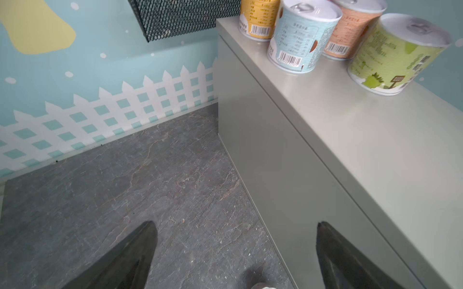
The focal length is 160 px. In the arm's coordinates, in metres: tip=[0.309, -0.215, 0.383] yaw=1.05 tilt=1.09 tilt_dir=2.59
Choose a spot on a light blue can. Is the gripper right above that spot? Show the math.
Light blue can: pixel (307, 19)
Going straight down, the gripper lands at: (221, 257)
Gap right in the picture ~ 0.080 m
Gap up in the picture ~ 0.191 m
Picture right, in the arm's axes = (cos(yaw), sin(yaw)) = (cos(1.05), sin(1.05)) = (0.498, 0.867)
Picture up, in the arm's axes = (-sin(yaw), cos(yaw)) = (-0.867, 0.498)
Move = gap right * picture right + gap up * picture up = 0.080 * (0.498, 0.867) + 0.191 * (-0.867, 0.498) = (-0.126, 0.164) m
Goal = tip + move = (0.309, -0.215) + (-0.126, 0.164) = (0.183, -0.051) m
Length of the move = sqrt((-0.126)**2 + 0.164**2) = 0.207 m
Lined up (within 0.02 m)? 0.207 >= 0.02, so no
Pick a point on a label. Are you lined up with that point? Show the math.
Label: pixel (389, 60)
Going straight down, the gripper lands at: (221, 257)
Gap right in the picture ~ 0.184 m
Gap up in the picture ~ 0.167 m
Picture right, in the arm's axes = (cos(yaw), sin(yaw)) = (cos(1.05), sin(1.05)) = (0.498, 0.867)
Picture up, in the arm's axes = (-sin(yaw), cos(yaw)) = (-0.867, 0.498)
Move = gap right * picture right + gap up * picture up = 0.184 * (0.498, 0.867) + 0.167 * (-0.867, 0.498) = (-0.053, 0.243) m
Goal = tip + move = (0.309, -0.215) + (-0.053, 0.243) = (0.256, 0.028) m
Length of the move = sqrt((-0.053)**2 + 0.243**2) = 0.249 m
Lined up (within 0.02 m)? 0.249 >= 0.02, so no
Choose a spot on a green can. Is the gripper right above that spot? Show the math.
Green can: pixel (405, 41)
Going straight down, the gripper lands at: (221, 257)
Gap right in the picture ~ 0.183 m
Gap up in the picture ~ 0.166 m
Picture right, in the arm's axes = (cos(yaw), sin(yaw)) = (cos(1.05), sin(1.05)) = (0.498, 0.867)
Picture up, in the arm's axes = (-sin(yaw), cos(yaw)) = (-0.867, 0.498)
Move = gap right * picture right + gap up * picture up = 0.183 * (0.498, 0.867) + 0.166 * (-0.867, 0.498) = (-0.053, 0.241) m
Goal = tip + move = (0.309, -0.215) + (-0.053, 0.241) = (0.256, 0.026) m
Length of the move = sqrt((-0.053)**2 + 0.241**2) = 0.247 m
Lined up (within 0.02 m)? 0.247 >= 0.02, so no
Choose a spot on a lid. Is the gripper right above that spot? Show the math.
Lid: pixel (319, 10)
Going straight down, the gripper lands at: (221, 257)
Gap right in the picture ~ 0.100 m
Gap up in the picture ~ 0.217 m
Picture right, in the arm's axes = (cos(yaw), sin(yaw)) = (cos(1.05), sin(1.05)) = (0.498, 0.867)
Picture up, in the arm's axes = (-sin(yaw), cos(yaw)) = (-0.867, 0.498)
Move = gap right * picture right + gap up * picture up = 0.100 * (0.498, 0.867) + 0.217 * (-0.867, 0.498) = (-0.138, 0.195) m
Goal = tip + move = (0.309, -0.215) + (-0.138, 0.195) = (0.171, -0.020) m
Length of the move = sqrt((-0.138)**2 + 0.195**2) = 0.239 m
Lined up (within 0.02 m)? 0.239 >= 0.02, so no
